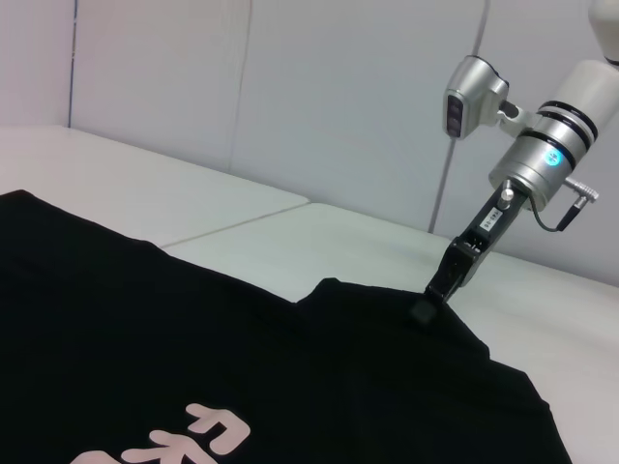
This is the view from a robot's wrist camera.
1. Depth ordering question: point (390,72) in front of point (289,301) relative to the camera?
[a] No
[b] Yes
a
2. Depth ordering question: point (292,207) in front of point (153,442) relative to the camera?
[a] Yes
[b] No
b
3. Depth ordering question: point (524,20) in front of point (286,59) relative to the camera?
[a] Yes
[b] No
a
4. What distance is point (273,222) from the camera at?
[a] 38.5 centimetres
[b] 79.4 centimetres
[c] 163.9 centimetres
b
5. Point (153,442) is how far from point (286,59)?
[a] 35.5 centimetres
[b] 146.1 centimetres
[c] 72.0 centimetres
c
